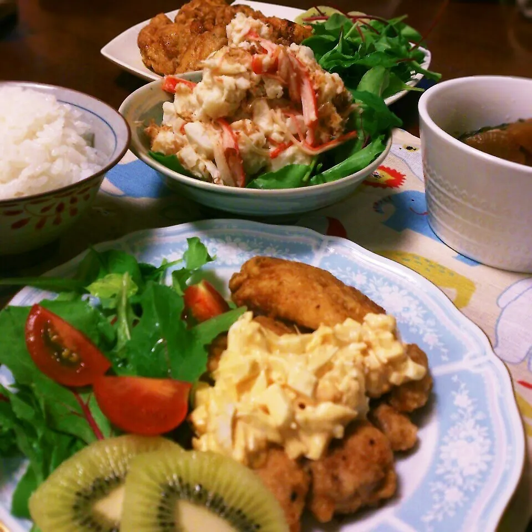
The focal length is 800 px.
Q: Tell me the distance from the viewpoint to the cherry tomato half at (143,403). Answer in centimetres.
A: 31.9
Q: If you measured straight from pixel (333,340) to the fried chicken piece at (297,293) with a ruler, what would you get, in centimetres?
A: 4.1
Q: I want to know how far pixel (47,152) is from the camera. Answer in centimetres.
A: 40.0
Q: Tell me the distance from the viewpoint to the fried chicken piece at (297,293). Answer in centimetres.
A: 37.0
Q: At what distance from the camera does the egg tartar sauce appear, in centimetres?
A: 31.6
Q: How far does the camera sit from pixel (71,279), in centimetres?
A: 37.4
